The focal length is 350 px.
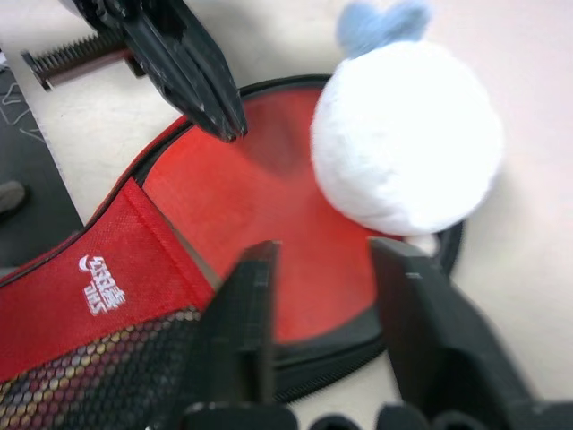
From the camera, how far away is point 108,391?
0.473ft

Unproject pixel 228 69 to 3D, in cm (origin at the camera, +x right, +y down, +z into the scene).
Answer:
(-2.5, -6.9, 16.7)

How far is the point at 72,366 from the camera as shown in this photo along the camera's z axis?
0.489ft

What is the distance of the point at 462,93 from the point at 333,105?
0.159 feet

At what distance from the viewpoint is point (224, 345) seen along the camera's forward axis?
0.06 m

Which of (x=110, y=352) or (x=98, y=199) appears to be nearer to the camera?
(x=110, y=352)

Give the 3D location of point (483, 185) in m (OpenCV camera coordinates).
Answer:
(0.082, -0.012, 0.143)

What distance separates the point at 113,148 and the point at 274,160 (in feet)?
0.35

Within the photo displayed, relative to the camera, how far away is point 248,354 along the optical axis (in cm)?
6.1

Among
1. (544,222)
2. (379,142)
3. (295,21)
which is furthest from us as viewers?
(295,21)

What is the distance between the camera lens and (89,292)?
16.2 centimetres

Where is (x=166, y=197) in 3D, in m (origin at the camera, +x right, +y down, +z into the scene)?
(-0.062, -0.010, 0.189)

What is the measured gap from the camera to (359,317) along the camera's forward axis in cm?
16.3

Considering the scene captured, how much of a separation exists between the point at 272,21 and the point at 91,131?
0.524 feet

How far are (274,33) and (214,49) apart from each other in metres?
0.12

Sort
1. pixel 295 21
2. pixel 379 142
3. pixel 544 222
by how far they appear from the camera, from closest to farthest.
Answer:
pixel 379 142 < pixel 544 222 < pixel 295 21

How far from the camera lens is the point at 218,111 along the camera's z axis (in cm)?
16.2

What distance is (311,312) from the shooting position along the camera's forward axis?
163 mm

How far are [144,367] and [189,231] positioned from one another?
0.215 ft

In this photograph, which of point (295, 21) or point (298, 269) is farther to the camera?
point (295, 21)

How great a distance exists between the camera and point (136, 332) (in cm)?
15.4

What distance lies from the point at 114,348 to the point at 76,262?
1.85 inches
